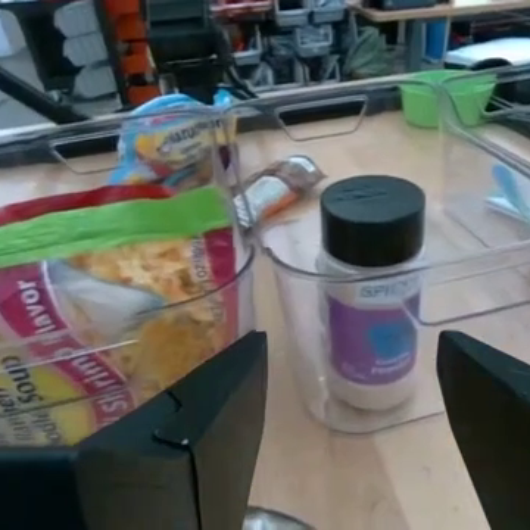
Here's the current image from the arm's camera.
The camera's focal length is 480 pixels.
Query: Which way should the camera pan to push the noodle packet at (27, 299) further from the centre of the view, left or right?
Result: right
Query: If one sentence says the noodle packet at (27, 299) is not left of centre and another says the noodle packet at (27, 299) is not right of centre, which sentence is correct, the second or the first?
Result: the second
